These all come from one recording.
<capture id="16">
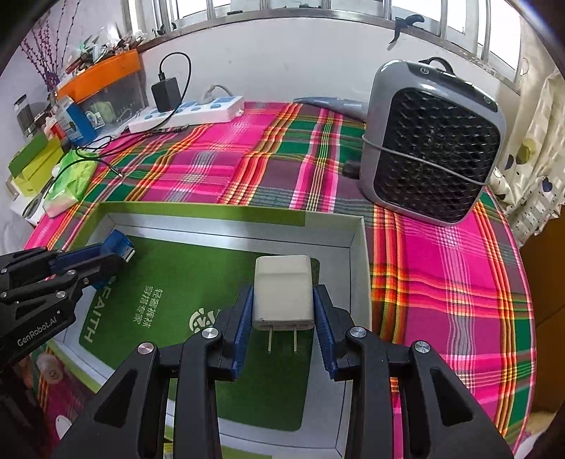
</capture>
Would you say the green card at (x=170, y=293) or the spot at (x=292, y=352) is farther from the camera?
The green card at (x=170, y=293)
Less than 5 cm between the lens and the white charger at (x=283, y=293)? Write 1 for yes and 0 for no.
0
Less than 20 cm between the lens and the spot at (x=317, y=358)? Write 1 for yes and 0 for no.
1
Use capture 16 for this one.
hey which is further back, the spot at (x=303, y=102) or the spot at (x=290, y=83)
The spot at (x=290, y=83)
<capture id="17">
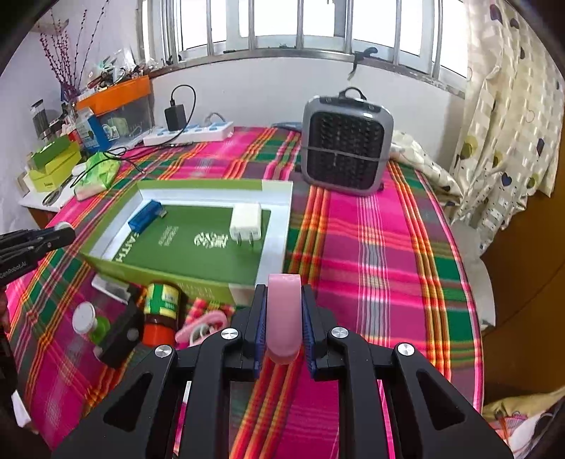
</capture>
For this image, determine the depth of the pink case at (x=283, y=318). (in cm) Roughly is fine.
~10 cm
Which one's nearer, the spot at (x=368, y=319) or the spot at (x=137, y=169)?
The spot at (x=368, y=319)
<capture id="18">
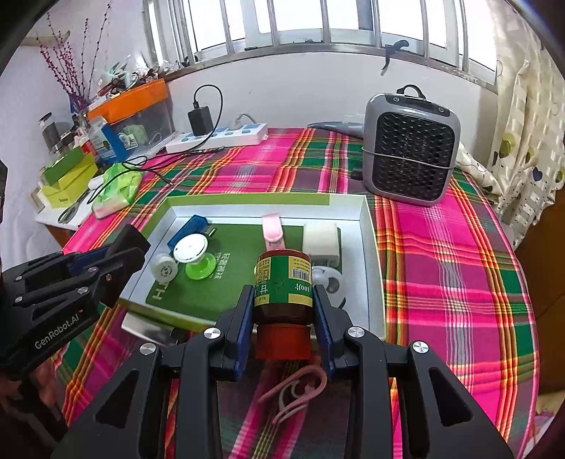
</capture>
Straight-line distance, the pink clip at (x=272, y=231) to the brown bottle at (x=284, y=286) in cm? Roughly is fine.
~10 cm
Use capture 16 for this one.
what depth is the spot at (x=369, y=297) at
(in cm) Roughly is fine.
~10 cm
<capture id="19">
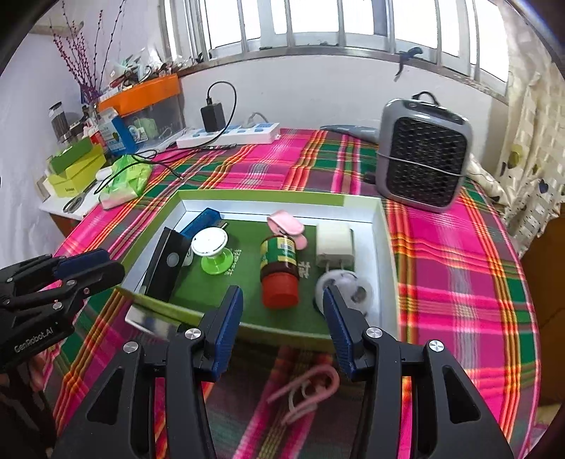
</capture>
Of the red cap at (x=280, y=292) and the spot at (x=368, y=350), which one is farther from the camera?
The red cap at (x=280, y=292)
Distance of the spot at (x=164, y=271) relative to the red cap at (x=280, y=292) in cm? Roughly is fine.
~10 cm
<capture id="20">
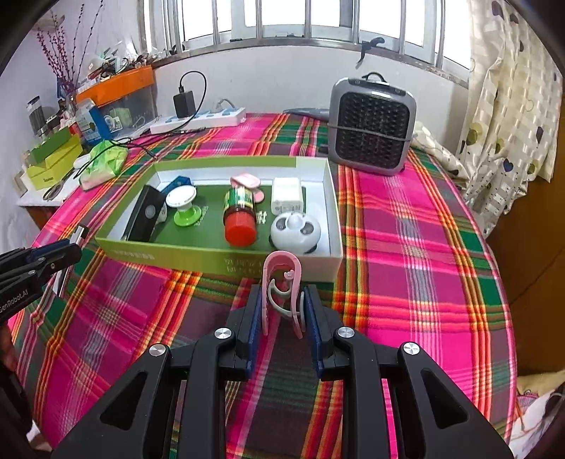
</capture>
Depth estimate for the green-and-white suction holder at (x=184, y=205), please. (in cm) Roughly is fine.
~20 cm
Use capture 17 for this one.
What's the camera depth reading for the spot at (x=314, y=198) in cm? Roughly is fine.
~29 cm
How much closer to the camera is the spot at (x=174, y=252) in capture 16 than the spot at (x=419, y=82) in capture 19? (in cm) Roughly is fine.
22 cm
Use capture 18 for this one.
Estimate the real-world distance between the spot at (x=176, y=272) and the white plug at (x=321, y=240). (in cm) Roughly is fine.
~15 cm
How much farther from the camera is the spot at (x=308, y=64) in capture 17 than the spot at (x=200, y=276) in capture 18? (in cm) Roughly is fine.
27 cm
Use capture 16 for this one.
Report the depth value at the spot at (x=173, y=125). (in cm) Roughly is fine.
~33 cm
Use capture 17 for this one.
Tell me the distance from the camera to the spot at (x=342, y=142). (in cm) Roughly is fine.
~24 cm
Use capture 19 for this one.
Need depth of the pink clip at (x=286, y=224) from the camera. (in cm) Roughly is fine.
~20 cm
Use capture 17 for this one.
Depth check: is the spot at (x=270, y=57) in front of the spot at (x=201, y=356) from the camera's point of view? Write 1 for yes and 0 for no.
0
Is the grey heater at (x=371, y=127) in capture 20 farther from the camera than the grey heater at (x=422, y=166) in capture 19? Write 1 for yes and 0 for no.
1
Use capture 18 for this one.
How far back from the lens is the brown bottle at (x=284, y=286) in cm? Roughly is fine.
~10 cm
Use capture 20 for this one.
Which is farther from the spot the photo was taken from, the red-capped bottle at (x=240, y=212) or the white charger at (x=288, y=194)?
The white charger
